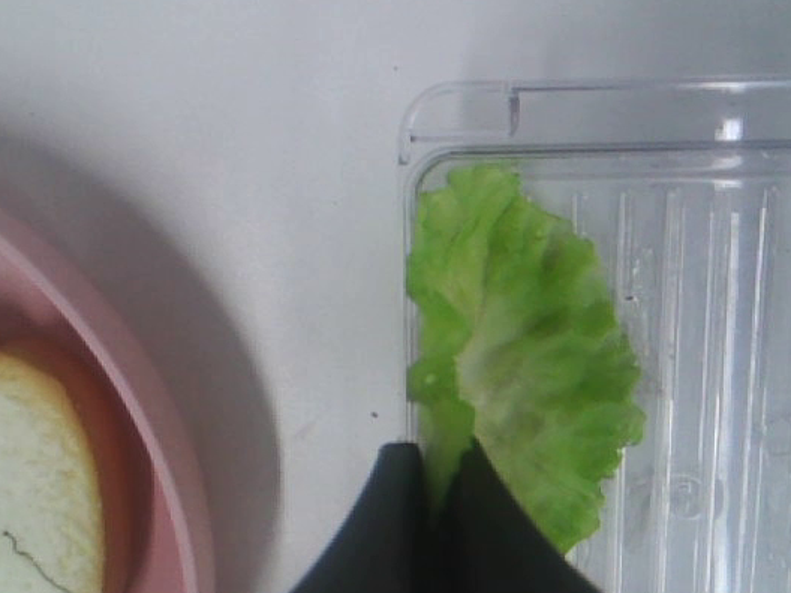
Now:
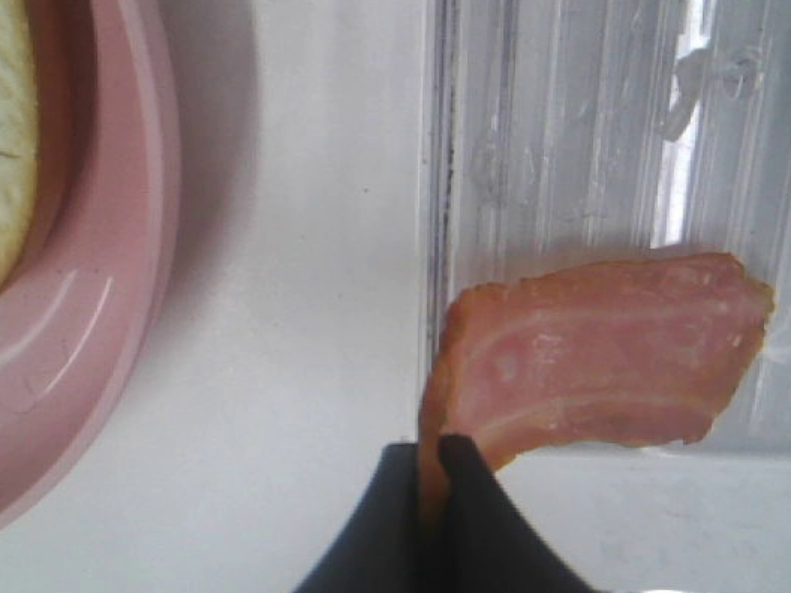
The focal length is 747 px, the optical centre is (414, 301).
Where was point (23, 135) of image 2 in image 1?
[91, 581]
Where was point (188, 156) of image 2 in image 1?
[223, 555]
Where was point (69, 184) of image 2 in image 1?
[125, 587]
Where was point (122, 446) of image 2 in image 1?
out of view
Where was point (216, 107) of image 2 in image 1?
[247, 517]
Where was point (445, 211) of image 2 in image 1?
out of view
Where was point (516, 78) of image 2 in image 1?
hidden
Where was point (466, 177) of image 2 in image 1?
hidden
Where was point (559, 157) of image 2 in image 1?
hidden
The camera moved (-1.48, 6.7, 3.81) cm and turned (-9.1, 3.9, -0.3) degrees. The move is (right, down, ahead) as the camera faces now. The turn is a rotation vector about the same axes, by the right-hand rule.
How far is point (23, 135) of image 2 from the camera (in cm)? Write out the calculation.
Same point in image 1: (91, 581)
Lens distortion: small
With the camera's turn undone = (91, 581) rotated by (9.1, -3.9, 0.3) degrees = (44, 457)
Parallax in y = 457 − 135 = 322 px
Pixels from centre = 457 − 301 = 156 px
Depth = (focal length × move down − pixels from centre × move ahead) / parallax = (747 × 6.7 − 156 × 3.81) / 322 = (5004.9 − 594.36) / 322 = 4410.54 / 322 = 13.7 cm
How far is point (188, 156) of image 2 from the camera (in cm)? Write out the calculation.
Same point in image 1: (223, 555)
Lens distortion: small
With the camera's turn undone = (223, 555) rotated by (9.1, -3.9, 0.3) degrees = (176, 431)
Parallax in y = 431 − 156 = 275 px
Pixels from centre = 431 − 301 = 130 px
Depth = (focal length × move down − pixels from centre × move ahead) / parallax = (747 × 6.7 − 130 × 3.81) / 275 = (5004.9 − 495.3) / 275 = 4509.6 / 275 = 16.4 cm
